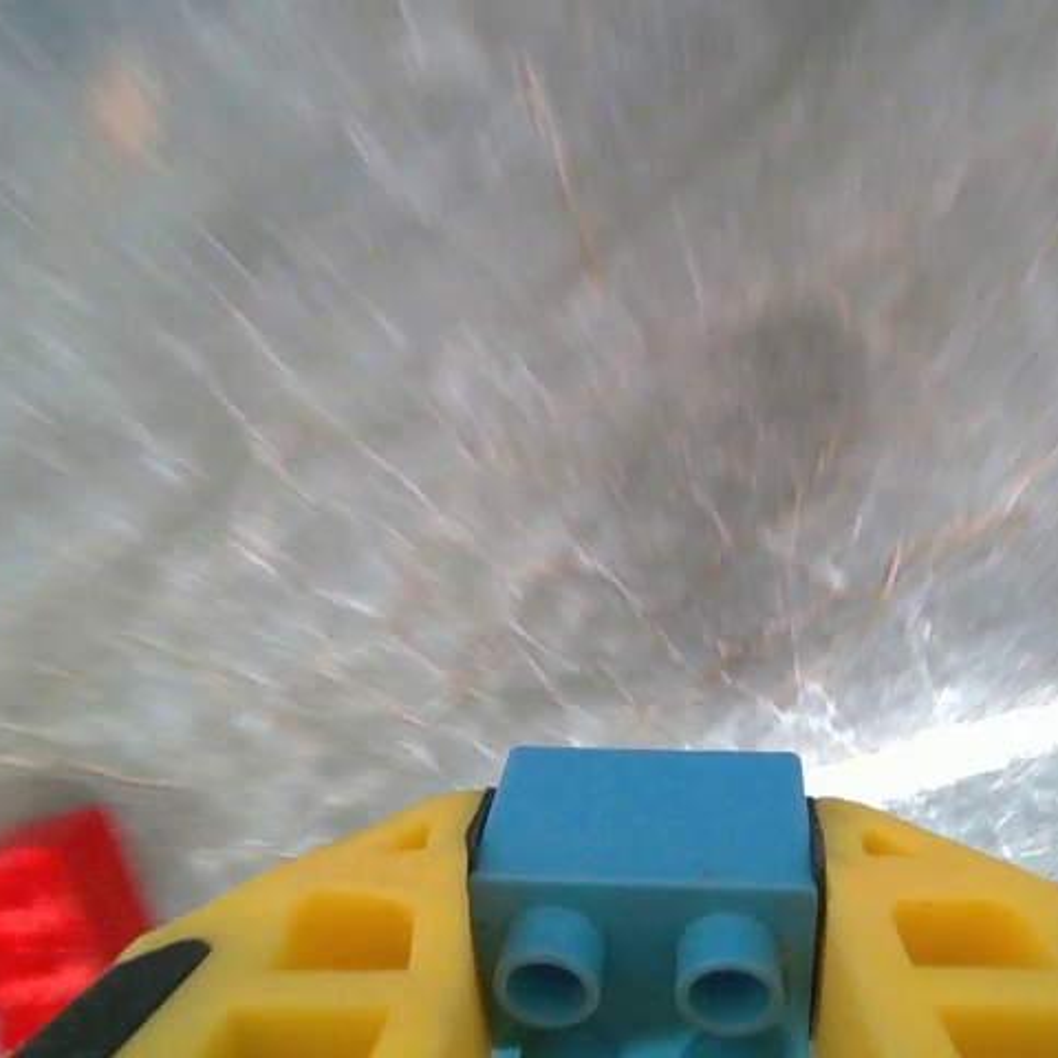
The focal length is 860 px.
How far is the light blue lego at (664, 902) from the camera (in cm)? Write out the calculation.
True size ≈ 2.9 cm
Endpoints: (470, 902), (816, 902)
Apparent size = 816 − 470 = 346 px
Distance = focal length × true size ÷ apparent size = 860 × 2.9 ÷ 346 = 7.2 cm
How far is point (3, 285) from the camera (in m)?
0.181
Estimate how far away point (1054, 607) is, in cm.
16.2
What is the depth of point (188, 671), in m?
0.191
